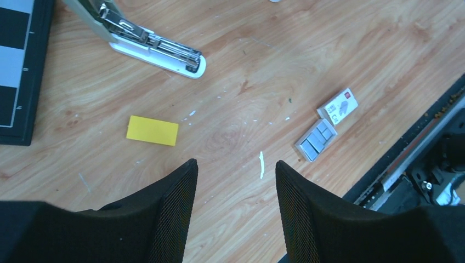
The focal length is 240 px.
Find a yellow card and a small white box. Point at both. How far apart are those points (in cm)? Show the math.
Yellow card: pixel (147, 130), depth ≈ 25.0 cm
Small white box: pixel (341, 105), depth ≈ 32.6 cm
Gap across the image ≈ 24.1 cm
Depth gap = 32.6 - 25.0 = 7.6 cm
Straight-line distance = √(gap across the image² + depth gap²) = √(24.1² + 7.6²) = 25.3 cm
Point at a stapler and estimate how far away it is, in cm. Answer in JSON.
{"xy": [132, 39], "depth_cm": 23.5}
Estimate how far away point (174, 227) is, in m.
0.093
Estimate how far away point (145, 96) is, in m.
0.263
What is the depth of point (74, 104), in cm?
24.1
